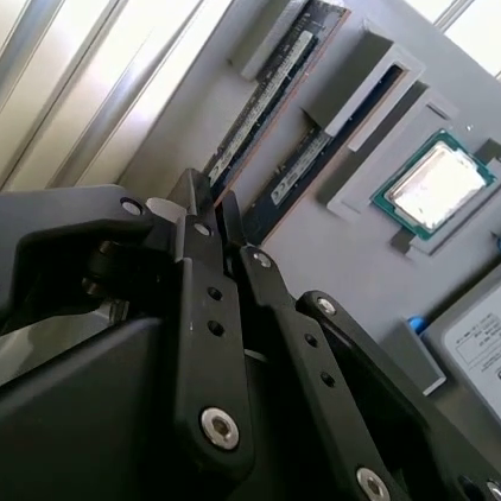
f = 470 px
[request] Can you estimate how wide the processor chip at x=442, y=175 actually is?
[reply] I'd estimate 37 millimeters.
